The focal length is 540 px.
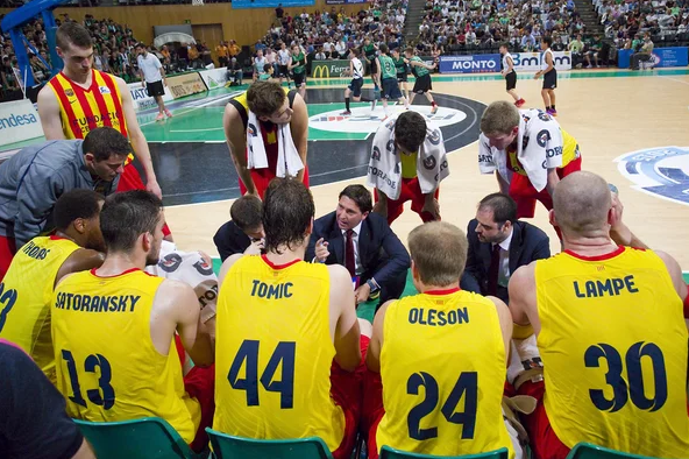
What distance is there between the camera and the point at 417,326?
6.07 feet

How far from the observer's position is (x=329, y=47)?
24098mm

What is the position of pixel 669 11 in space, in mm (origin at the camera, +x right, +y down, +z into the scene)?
(13583, -9111, 22365)

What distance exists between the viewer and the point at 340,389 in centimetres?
235

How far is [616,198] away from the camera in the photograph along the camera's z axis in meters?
2.83

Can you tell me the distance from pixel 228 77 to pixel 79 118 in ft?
64.4

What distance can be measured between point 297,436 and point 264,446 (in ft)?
0.76

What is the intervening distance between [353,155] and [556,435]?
7410 mm

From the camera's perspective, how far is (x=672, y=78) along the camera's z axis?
1675cm

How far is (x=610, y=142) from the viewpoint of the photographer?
29.0 ft

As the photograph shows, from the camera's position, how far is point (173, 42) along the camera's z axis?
25929 millimetres

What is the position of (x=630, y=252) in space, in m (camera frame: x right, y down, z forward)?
(1.07, 0.09, 2.01)

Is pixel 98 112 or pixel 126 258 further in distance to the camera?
pixel 98 112

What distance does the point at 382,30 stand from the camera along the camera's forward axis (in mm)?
25642

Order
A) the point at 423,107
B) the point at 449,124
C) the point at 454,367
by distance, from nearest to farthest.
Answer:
the point at 454,367 → the point at 449,124 → the point at 423,107

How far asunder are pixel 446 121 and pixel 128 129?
338 inches

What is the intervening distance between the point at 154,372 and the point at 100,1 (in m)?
26.8

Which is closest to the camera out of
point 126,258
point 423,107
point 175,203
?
point 126,258

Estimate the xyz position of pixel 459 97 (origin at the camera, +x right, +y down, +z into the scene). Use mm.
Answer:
(3267, -3763, 15267)

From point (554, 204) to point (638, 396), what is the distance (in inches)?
31.6

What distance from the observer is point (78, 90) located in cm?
391

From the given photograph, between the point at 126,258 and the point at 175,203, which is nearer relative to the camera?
the point at 126,258
